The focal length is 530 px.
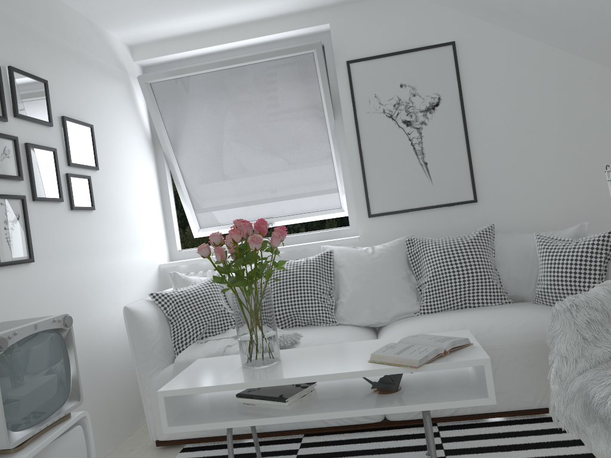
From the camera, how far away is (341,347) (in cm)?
225

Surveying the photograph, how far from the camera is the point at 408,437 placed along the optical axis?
246 cm

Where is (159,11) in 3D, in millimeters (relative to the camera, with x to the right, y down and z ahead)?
(-907, -1347, 3278)

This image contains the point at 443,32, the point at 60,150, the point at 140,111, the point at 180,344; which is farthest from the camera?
the point at 140,111

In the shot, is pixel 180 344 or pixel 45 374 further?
pixel 180 344

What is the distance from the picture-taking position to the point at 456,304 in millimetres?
2935

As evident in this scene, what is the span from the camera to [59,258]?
2.62m

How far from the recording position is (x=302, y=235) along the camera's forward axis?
12.5 ft

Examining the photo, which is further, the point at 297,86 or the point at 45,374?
the point at 297,86

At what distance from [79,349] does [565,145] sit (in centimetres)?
314

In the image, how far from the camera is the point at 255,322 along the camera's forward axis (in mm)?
2083

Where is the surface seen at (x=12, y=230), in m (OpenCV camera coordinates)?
(-1.27, 0.01, 2.30)

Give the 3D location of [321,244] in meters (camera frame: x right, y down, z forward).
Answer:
(0.11, 0.11, 3.58)

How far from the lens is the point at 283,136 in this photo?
3865 mm

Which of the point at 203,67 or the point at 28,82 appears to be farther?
the point at 203,67

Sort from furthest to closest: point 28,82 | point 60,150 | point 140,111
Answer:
point 140,111 → point 60,150 → point 28,82

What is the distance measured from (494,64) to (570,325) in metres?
2.22

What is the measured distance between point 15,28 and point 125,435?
7.24ft

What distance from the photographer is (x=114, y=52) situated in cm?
353

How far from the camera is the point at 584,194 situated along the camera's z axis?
11.2 feet

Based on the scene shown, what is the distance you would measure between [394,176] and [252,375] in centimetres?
197

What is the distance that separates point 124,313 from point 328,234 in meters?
1.56

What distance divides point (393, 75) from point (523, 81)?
0.84 meters
